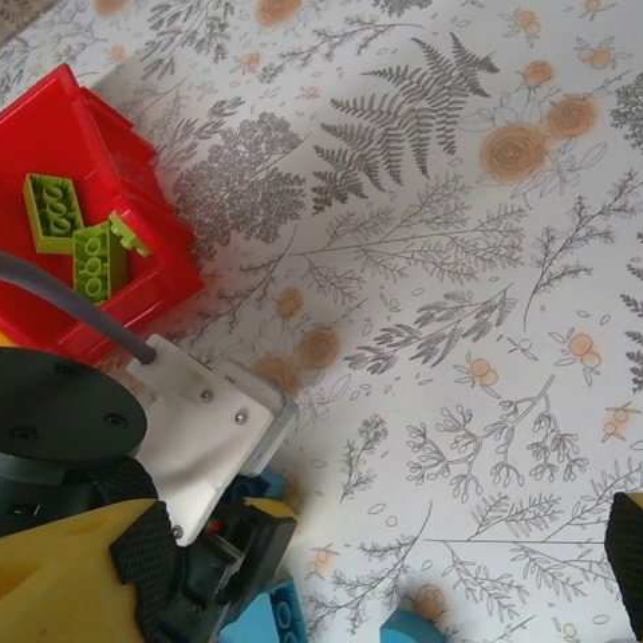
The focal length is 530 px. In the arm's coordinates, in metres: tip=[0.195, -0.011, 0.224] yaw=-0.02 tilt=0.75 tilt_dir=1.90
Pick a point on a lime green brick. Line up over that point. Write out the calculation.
Lime green brick: at (52, 208)
Going straight down, the gripper lands at: (501, 476)
Offset right in the image ≈ -0.327 m
Offset up in the image ≈ 0.204 m
Image right, in the arm's axes = (cos(yaw), sin(yaw)) = (cos(-0.02), sin(-0.02)) = (1.000, -0.020)
Image up, in the arm's axes = (-sin(yaw), cos(yaw)) = (0.020, 1.000)
Move = offset right · image right + offset up · image up = -0.327 · (1.000, -0.020) + 0.204 · (0.020, 1.000) = (-0.323, 0.211) m
New position = tip + move = (0.195, -0.011) + (-0.323, 0.211) = (-0.128, 0.200) m
Length of the move = √((-0.323)² + 0.211²) = 0.386 m
Lined up before the move (within 0.02 m)? 0.386 ≥ 0.02, so no
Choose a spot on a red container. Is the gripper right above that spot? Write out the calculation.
Red container: at (59, 130)
Going straight down, the gripper lands at: (501, 476)
Offset right in the image ≈ -0.300 m
Offset up in the image ≈ 0.251 m
Image right, in the arm's axes = (cos(yaw), sin(yaw)) = (cos(-0.02), sin(-0.02)) = (1.000, -0.020)
Image up, in the arm's axes = (-sin(yaw), cos(yaw)) = (0.020, 1.000)
Move = offset right · image right + offset up · image up = -0.300 · (1.000, -0.020) + 0.251 · (0.020, 1.000) = (-0.295, 0.257) m
New position = tip + move = (0.195, -0.011) + (-0.295, 0.257) = (-0.100, 0.246) m
Length of the move = √((-0.295)² + 0.257²) = 0.391 m
Lined up (within 0.02 m)? 0.391 ≥ 0.02, so no
